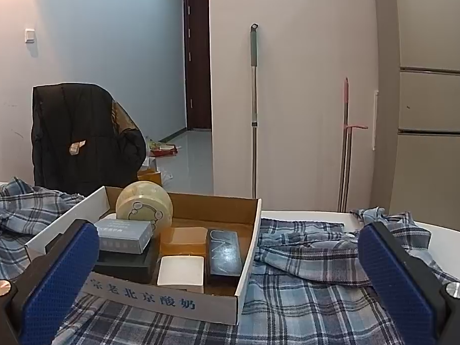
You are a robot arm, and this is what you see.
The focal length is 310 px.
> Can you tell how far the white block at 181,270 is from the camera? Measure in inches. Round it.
approx. 11 inches
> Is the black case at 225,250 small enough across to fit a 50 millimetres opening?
yes
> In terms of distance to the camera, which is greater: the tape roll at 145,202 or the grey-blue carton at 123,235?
the tape roll
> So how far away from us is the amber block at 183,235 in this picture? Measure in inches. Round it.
approx. 14 inches
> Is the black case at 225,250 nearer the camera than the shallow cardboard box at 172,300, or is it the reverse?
the shallow cardboard box
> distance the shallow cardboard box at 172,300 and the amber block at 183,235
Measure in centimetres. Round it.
approx. 11 centimetres
